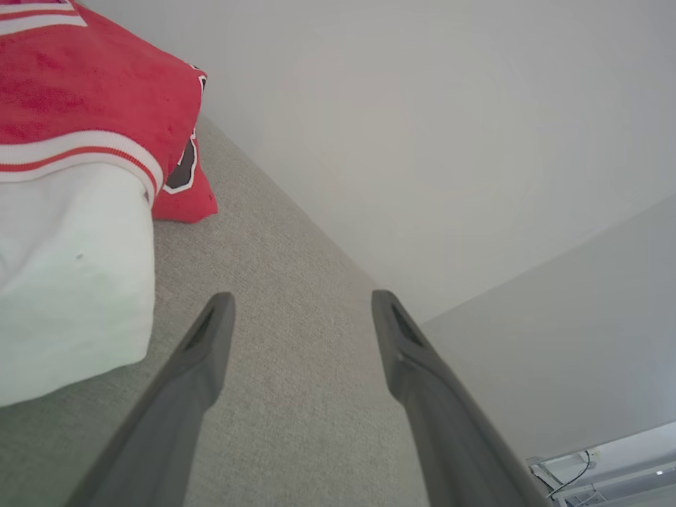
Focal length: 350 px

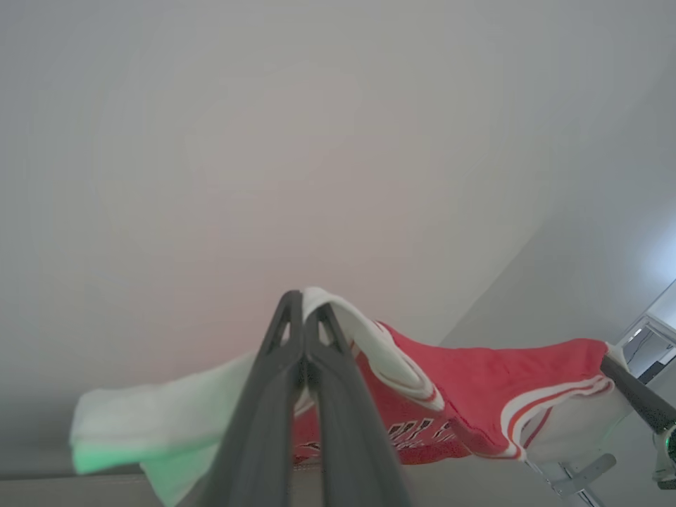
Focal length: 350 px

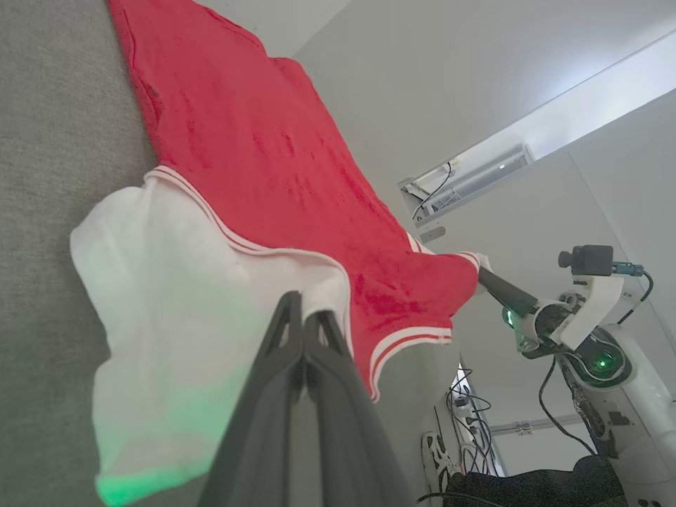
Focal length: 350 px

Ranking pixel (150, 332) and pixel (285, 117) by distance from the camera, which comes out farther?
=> pixel (285, 117)
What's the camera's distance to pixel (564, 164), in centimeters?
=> 106.8
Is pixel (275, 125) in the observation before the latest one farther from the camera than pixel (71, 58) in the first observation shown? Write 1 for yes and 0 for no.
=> 1
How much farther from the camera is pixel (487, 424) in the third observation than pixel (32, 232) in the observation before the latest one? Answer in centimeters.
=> 100.2
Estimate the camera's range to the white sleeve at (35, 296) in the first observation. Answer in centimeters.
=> 11.8
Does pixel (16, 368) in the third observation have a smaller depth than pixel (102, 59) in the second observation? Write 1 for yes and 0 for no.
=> 1
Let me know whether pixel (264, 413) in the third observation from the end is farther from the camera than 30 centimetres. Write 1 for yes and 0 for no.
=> 0
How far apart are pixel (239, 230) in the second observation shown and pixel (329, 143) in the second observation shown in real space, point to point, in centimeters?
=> 10.6
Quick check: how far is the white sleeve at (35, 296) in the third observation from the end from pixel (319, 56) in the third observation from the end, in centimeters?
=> 46.1
